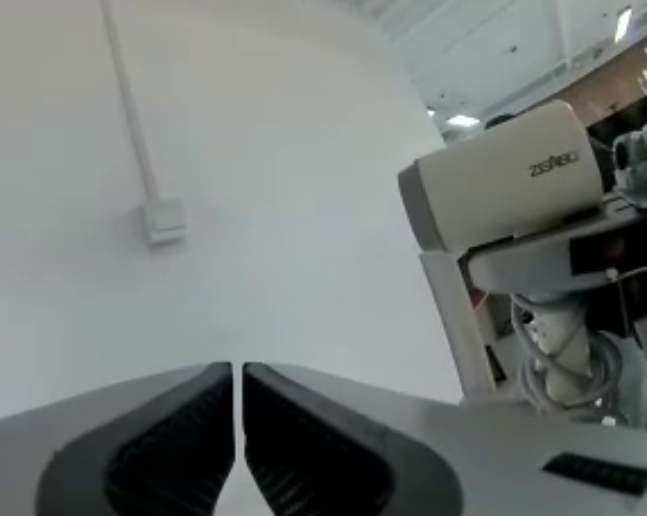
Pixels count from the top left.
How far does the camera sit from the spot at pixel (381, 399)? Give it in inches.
About 3.6 in.

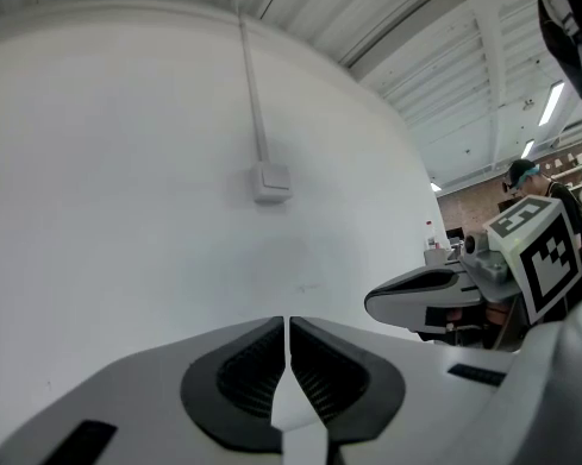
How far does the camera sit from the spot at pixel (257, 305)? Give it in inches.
About 13.5 in.

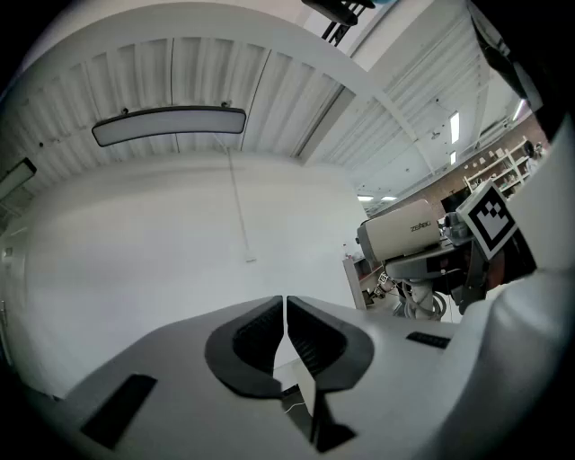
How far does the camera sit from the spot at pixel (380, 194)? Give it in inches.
About 159.1 in.

